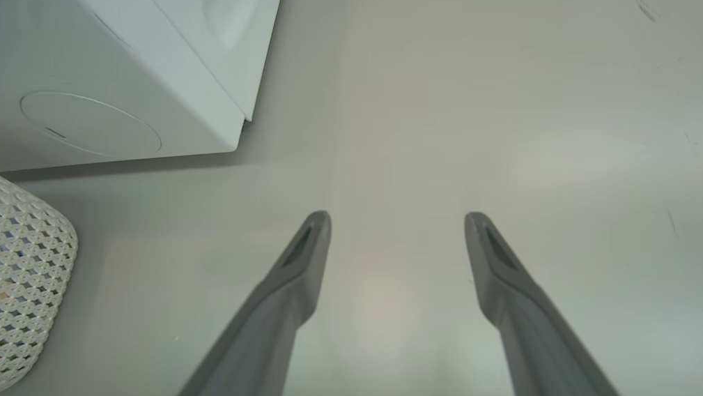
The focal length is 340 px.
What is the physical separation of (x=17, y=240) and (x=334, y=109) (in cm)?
34.1

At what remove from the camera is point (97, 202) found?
0.444 meters

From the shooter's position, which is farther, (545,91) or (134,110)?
(545,91)

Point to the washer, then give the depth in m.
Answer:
(112, 44), 0.263 m

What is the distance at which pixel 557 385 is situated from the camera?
0.057 meters

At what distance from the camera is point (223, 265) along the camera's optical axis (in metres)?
0.364

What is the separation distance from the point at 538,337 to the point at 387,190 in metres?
0.299

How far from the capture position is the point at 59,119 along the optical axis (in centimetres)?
34.8

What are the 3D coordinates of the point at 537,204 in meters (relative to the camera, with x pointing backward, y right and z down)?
(-0.315, 0.178, 0.006)

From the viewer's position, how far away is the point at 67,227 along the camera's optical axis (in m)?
0.403

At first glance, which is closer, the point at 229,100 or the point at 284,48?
the point at 229,100

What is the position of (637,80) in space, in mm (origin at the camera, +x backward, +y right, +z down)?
(-353, 315, -131)

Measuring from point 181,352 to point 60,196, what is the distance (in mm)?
291

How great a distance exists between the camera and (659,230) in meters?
0.275

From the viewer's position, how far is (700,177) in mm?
288

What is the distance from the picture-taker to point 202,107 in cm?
34.0

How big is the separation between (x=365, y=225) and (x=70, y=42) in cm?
27.0

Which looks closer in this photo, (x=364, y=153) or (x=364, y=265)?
(x=364, y=265)
